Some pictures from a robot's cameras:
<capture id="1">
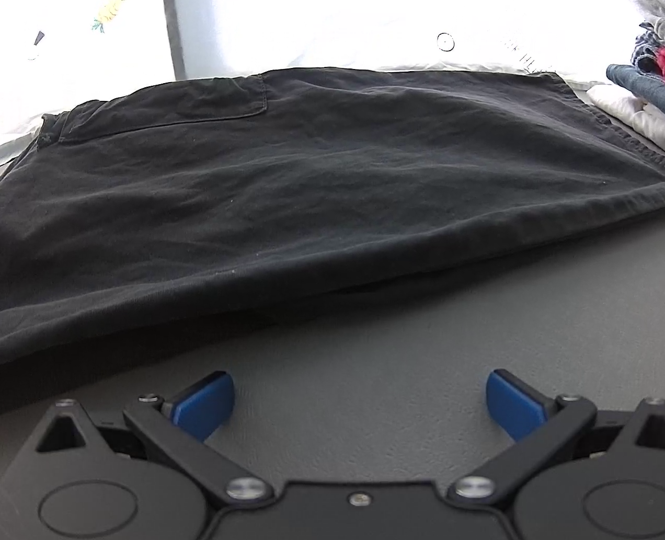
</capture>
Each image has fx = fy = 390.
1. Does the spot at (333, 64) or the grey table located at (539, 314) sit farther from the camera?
The spot at (333, 64)
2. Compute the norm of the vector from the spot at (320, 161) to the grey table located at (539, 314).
Approx. 15.9 cm
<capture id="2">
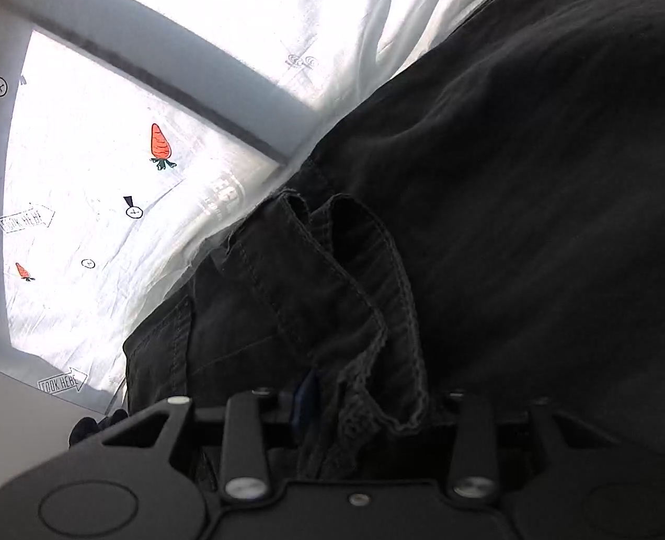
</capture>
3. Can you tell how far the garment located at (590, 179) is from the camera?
Approx. 12.0 cm
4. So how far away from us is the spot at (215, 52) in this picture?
Approx. 32.2 cm
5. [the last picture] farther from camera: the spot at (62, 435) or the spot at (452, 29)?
The spot at (62, 435)
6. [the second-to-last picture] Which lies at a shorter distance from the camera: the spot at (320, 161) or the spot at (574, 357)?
The spot at (574, 357)
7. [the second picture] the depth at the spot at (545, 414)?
Approx. 7.5 cm
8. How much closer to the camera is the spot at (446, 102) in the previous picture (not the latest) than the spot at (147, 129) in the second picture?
10.2 cm
